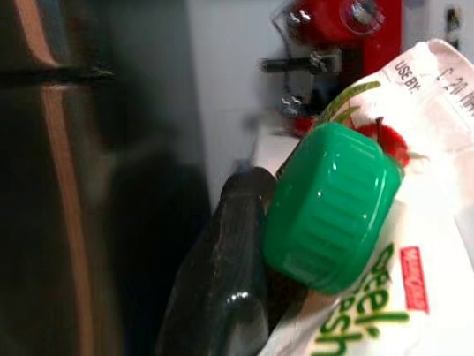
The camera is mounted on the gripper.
**Let me know the depth of the white carton. Report lengths in inches.**
The depth is 2.6 inches.

**How broad is the green screw cap (inches)?**
Close to 0.8 inches.

**Quick one: depth of the red coffee machine (inches)?**
It's roughly 24.4 inches from the lens.

**Estimate the real-world distance between the white carton and the green screw cap. Report lengths in inches.**
The distance is about 0.9 inches.

